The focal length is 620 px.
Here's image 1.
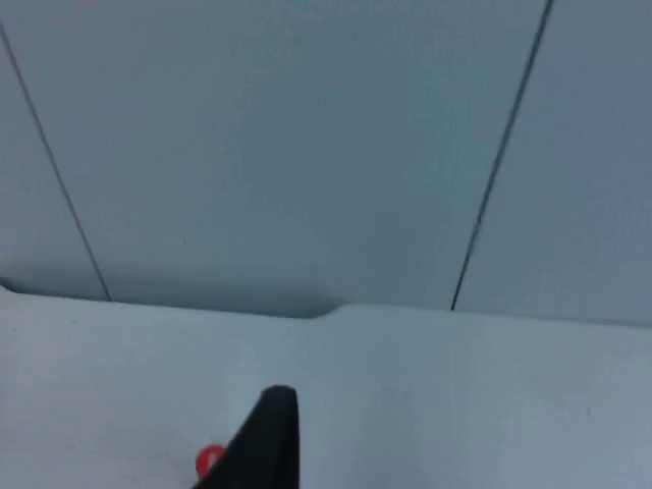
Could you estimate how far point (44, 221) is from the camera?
Approx. 65.0 cm.
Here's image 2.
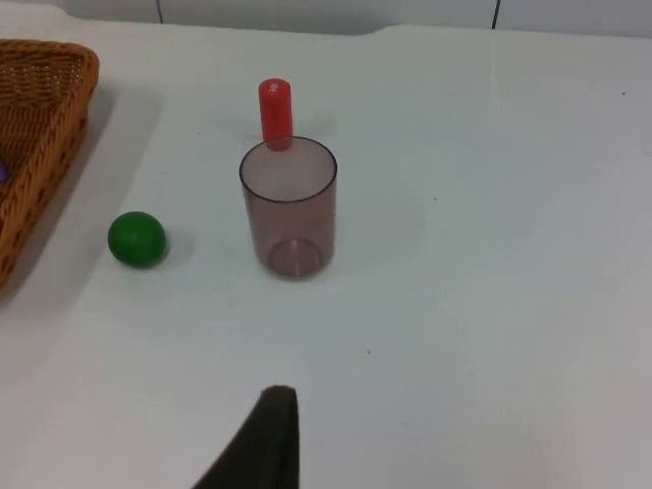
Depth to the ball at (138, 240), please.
Approx. 48.1 cm.
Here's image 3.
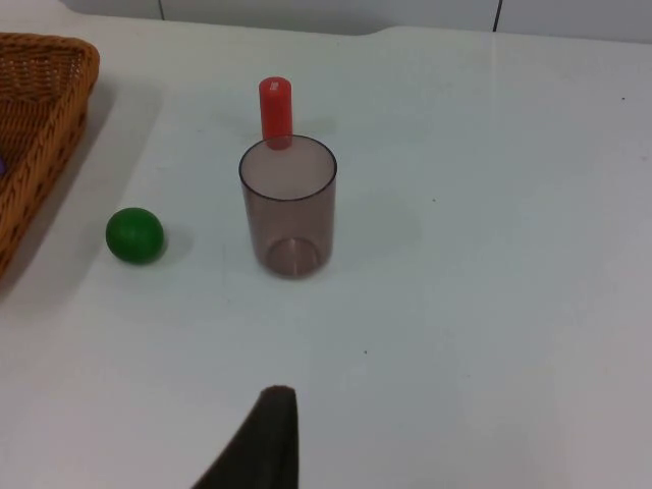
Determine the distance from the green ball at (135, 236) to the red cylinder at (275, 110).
Approx. 17.6 cm.
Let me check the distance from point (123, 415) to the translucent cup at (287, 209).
Approx. 17.7 cm.
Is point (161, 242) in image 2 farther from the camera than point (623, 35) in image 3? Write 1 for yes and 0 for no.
0
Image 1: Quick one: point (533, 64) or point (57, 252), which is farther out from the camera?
Point (57, 252).
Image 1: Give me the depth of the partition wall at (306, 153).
Approx. 54.2 cm.
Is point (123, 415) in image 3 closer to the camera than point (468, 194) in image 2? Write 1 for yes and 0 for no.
1
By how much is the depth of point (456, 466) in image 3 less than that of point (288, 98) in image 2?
16.4 cm.
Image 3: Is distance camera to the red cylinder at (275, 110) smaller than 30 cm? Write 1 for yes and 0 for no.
0
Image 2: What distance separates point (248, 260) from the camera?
Approx. 51.0 cm.
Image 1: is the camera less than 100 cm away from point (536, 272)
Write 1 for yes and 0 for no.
1
